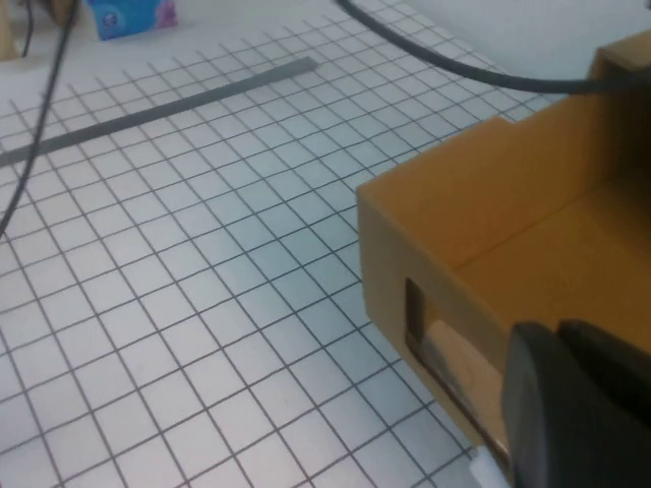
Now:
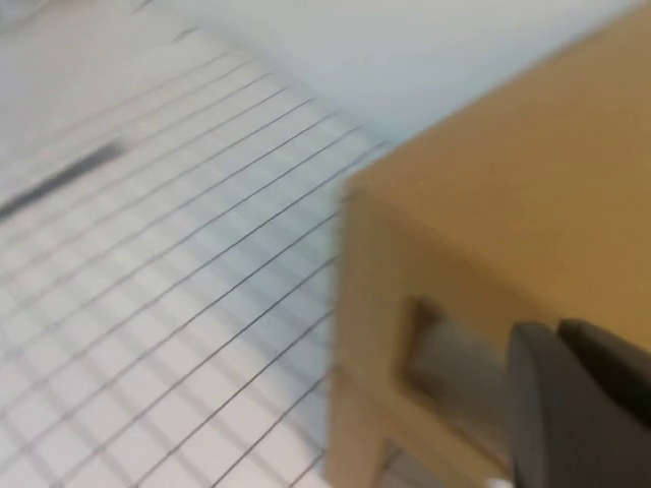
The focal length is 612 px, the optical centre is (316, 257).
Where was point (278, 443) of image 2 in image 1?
hidden
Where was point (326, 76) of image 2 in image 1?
[510, 21]
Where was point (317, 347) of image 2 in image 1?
hidden
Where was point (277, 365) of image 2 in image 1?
hidden
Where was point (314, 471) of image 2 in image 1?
hidden
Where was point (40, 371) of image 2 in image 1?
[251, 200]
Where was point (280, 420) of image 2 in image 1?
hidden
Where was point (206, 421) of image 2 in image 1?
hidden
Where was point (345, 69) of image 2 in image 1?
[533, 15]
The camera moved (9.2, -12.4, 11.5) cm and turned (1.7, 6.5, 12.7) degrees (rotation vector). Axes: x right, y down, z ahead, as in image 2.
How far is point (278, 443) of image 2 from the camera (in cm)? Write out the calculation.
Same point in image 1: hidden, so can't triangulate
Estimated depth ~ 51.6 cm
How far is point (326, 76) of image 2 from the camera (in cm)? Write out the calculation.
Same point in image 1: (510, 21)
Lens distortion: small
Corrected for the turn = (510, 21) rotated by (-1.7, -6.5, -12.7) degrees = (383, 19)
Shift in x = 383 - 326 = 57 px
Pixels from centre = 383 - 316 = 67 px
Depth = (focal length * move right - pixels from centre * move ahead) / shift = (612 * 9.2 - 67 * 11.5) / 57 = (5630.4 - 770.5) / 57 = 4859.9 / 57 = 85.3 cm
